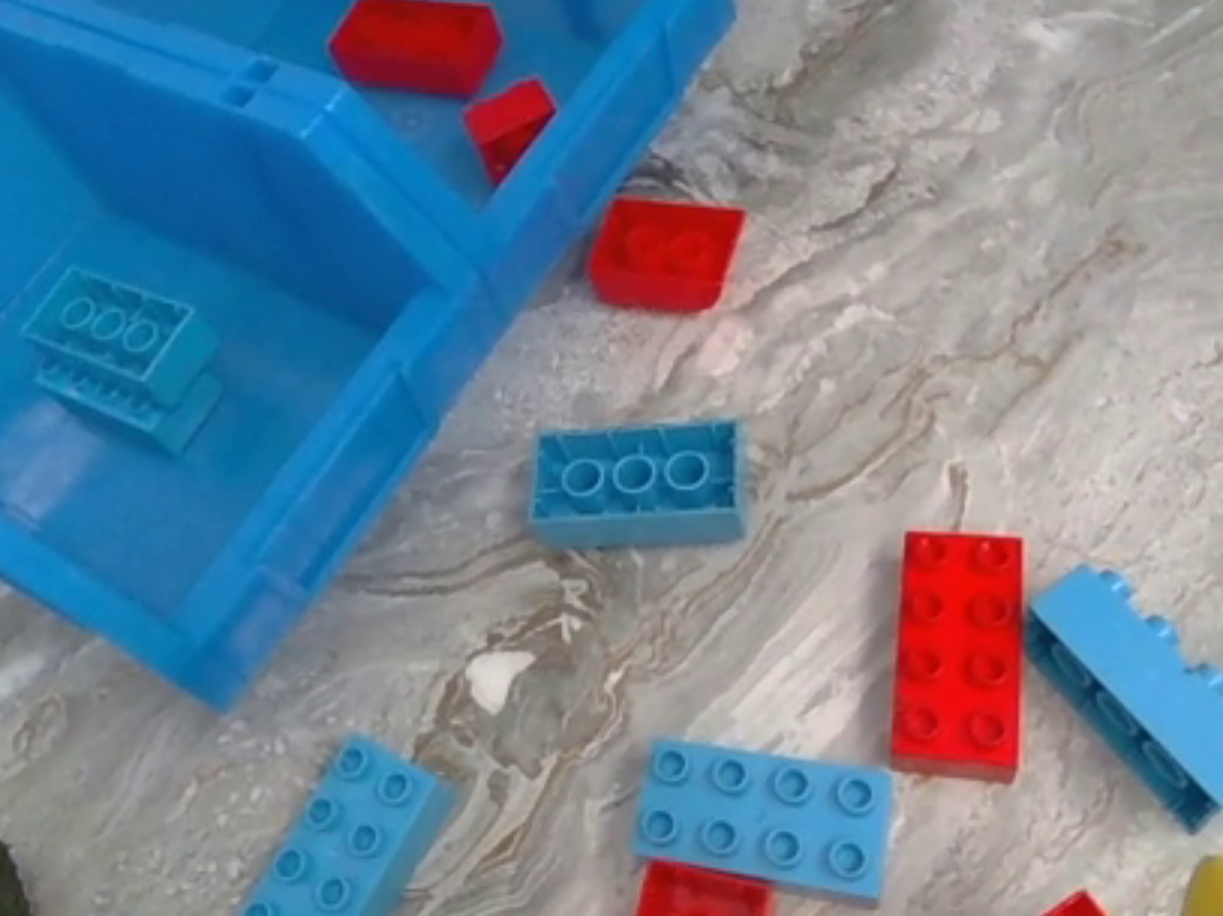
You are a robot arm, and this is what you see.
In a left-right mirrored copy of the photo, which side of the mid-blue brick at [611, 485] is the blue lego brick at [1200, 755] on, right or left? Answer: left
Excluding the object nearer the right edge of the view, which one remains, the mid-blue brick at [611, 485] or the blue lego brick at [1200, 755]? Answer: the mid-blue brick
